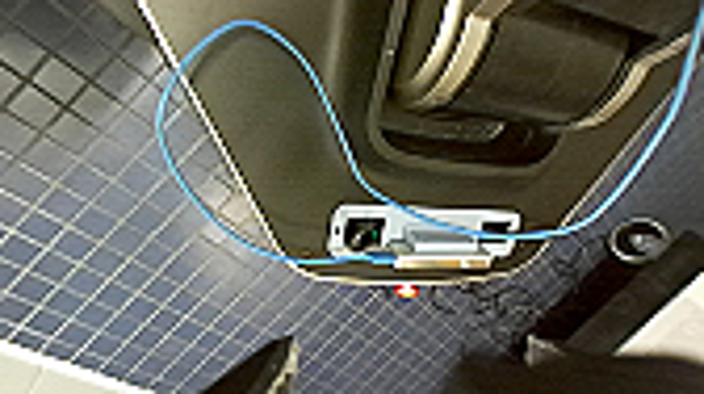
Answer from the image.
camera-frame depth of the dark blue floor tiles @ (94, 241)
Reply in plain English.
The distance between the camera and the dark blue floor tiles @ (94, 241) comes out to 0.623 m.
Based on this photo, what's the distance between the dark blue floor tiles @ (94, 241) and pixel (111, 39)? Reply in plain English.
A straight line from the dark blue floor tiles @ (94, 241) to pixel (111, 39) would be 0.322 m long.
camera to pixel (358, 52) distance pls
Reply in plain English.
Pixel (358, 52) lies at roughly 0.288 m from the camera.
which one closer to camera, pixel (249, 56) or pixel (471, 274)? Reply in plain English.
Between pixel (249, 56) and pixel (471, 274), the one closer to the camera is pixel (249, 56).
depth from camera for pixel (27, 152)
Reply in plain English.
In camera coordinates, pixel (27, 152) has a depth of 0.536 m.
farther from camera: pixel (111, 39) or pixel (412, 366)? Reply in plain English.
Of pixel (111, 39) and pixel (412, 366), the one farther from the camera is pixel (412, 366).
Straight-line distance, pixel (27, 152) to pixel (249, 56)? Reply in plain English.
distance from pixel (27, 152) to pixel (249, 56) is roughly 0.470 m
